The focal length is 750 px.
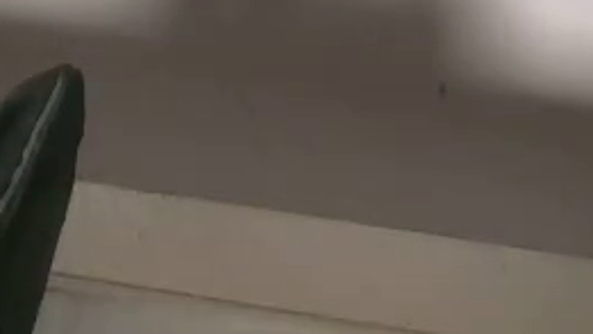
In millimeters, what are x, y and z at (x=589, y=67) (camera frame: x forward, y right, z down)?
(298, 120, -41)

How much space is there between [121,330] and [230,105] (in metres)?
0.188

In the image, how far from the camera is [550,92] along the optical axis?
29.8 cm

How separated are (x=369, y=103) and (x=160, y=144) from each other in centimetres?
8.6

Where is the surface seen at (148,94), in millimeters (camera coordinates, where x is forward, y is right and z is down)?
(307, -60, -30)

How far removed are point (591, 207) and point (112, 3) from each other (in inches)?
8.28

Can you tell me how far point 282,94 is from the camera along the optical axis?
11.99 inches

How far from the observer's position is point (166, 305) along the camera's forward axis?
0.410 ft

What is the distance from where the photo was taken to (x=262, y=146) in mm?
302

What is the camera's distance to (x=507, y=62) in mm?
300

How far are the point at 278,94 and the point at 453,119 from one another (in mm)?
72

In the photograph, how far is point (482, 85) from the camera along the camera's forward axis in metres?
0.300

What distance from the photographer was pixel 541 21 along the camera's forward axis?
0.300 metres

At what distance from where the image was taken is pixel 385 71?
0.993 feet

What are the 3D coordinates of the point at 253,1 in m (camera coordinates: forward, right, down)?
(0.308, -0.018, -0.069)

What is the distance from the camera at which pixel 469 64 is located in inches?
11.84
